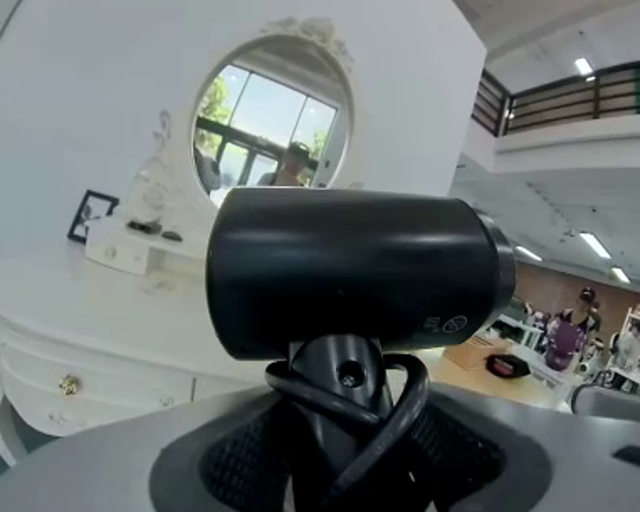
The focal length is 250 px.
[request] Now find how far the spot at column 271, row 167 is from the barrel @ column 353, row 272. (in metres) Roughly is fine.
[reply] 0.73 m
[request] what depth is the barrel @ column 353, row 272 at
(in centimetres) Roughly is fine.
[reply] 9 cm
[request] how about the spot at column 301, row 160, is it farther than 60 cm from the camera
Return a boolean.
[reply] true
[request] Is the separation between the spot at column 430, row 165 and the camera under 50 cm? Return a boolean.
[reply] false
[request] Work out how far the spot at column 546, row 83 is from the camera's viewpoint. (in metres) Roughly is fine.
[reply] 2.23 m
